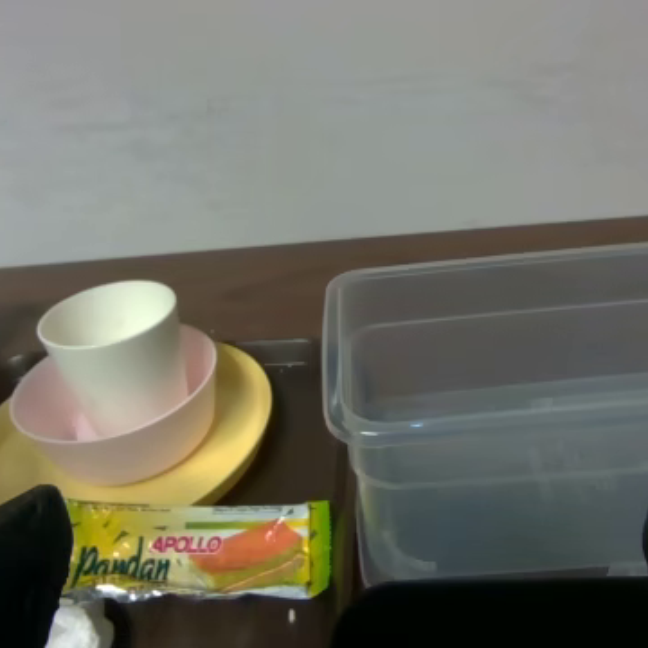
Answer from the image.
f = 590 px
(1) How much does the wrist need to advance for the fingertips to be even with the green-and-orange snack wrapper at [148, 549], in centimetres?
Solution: 12.9 cm.
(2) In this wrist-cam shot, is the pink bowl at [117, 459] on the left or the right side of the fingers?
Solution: Left.
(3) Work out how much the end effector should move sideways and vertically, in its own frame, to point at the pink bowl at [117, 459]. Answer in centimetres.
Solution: 12.4 cm left, then 12.7 cm down.
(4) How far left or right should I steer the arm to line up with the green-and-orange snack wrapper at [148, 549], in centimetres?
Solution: 9.2 cm left.
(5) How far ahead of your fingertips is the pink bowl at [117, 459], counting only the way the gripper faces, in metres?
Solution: 0.181 m.
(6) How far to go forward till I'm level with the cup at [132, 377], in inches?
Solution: 7.7 in.
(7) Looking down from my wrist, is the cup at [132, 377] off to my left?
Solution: Yes.
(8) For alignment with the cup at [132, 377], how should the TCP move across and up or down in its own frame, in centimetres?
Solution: 11.5 cm left, then 8.4 cm down.
